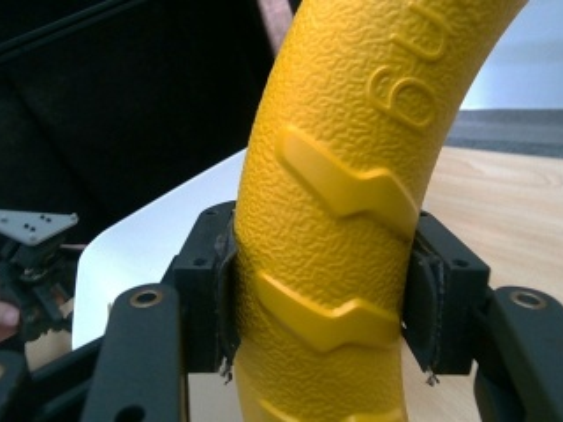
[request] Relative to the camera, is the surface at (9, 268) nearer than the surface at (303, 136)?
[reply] no
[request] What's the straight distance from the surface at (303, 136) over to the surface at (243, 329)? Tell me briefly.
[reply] It comes to 0.042 meters.
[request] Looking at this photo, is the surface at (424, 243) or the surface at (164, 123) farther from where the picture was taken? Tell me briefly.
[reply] I'd go with the surface at (164, 123).
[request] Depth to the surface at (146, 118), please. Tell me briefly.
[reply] It's roughly 1.266 meters from the lens.
